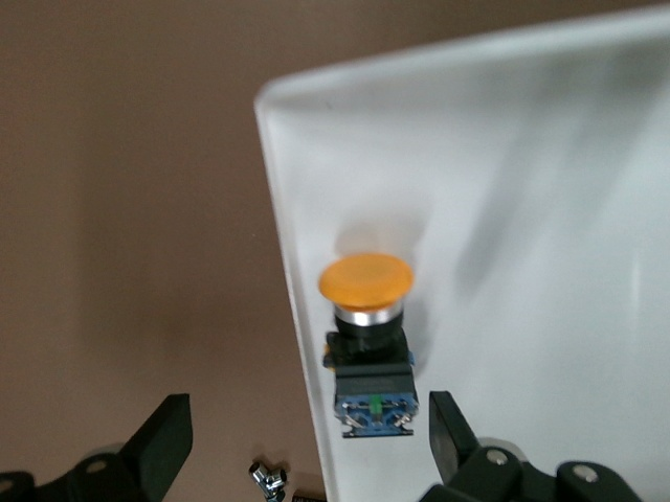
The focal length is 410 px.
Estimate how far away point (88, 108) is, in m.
0.354
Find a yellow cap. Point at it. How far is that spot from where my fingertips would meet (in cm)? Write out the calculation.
Where the fingertips would meet: at (310, 400), depth ≈ 16.4 cm
Yellow cap: at (369, 281), depth ≈ 16.8 cm
Forward = object depth - fingertip depth = 16.8 - 16.4 = 0.4 cm
Right of the fingertips ≈ 2.4 cm
Down from the fingertips ≈ -4.8 cm
Distance = √(forward² + right² + down²) = √(0.4² + 2.4² + (-4.8)²) = 5.4 cm
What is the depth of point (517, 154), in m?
0.176
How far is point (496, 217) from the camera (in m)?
0.186
